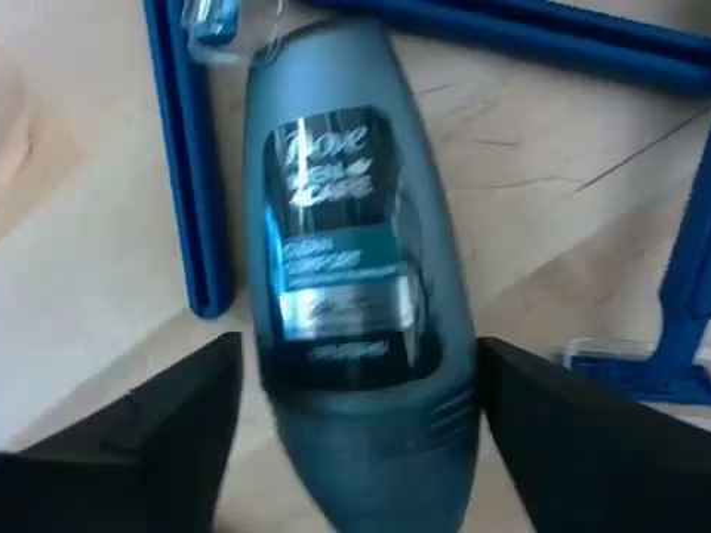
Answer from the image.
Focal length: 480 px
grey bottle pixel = (348, 267)
